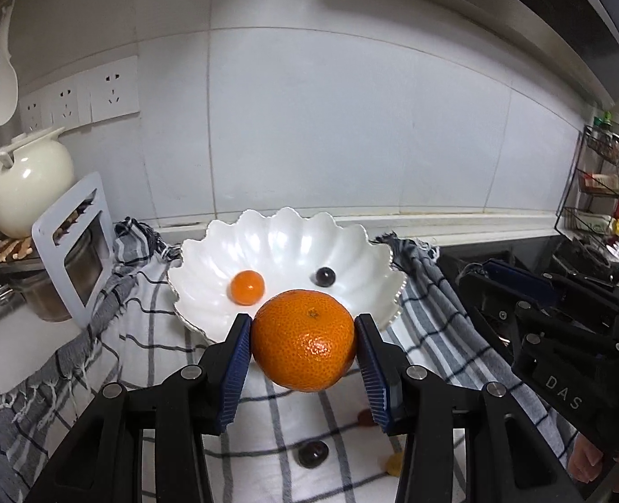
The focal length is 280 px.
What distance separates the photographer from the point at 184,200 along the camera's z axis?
41.5 centimetres

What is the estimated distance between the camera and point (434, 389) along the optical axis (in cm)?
6.4

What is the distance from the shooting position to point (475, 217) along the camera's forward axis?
0.556 m

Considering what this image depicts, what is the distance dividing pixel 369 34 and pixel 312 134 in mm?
192

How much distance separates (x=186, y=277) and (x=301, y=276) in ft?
0.539

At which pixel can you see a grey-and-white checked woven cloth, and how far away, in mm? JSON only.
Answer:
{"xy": [144, 304], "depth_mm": 333}

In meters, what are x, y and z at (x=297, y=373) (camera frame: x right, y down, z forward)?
(-0.004, 0.044, 0.094)

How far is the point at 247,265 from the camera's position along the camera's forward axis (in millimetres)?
404

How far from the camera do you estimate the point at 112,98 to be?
0.285 meters

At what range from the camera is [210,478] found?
0.169 m

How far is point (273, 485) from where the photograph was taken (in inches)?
6.83

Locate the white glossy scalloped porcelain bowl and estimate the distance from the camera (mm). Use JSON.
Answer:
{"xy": [351, 250], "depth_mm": 416}

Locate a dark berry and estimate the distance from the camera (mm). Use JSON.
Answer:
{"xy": [313, 455], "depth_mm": 186}

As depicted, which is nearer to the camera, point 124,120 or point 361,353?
point 361,353

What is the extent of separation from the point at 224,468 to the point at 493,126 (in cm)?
70.2

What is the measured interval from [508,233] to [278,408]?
69.0cm

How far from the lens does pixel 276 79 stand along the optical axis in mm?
341

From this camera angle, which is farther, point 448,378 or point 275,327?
point 448,378

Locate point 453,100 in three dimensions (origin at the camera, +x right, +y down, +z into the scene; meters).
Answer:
(0.267, -0.276, 0.405)

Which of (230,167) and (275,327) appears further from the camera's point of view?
(230,167)

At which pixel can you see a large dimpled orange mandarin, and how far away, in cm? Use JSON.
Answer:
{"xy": [304, 340], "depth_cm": 9.8}
